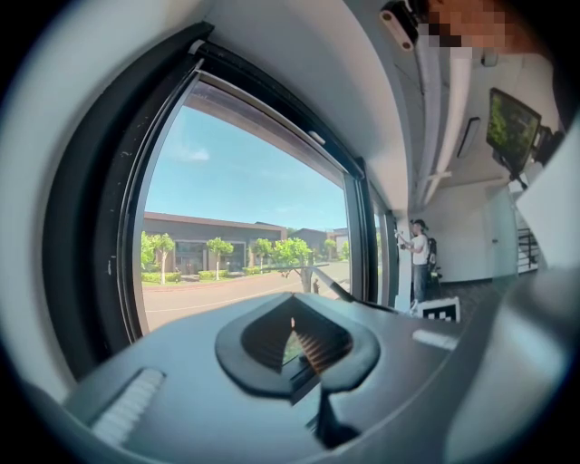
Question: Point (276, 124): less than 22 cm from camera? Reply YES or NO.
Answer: NO

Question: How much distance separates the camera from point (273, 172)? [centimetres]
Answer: Roughly 40.6 cm from the viewpoint.

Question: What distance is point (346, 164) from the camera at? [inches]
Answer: Point (346, 164) sits about 21.1 in away.

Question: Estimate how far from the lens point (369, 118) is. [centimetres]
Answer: Estimated at 41.1 cm.

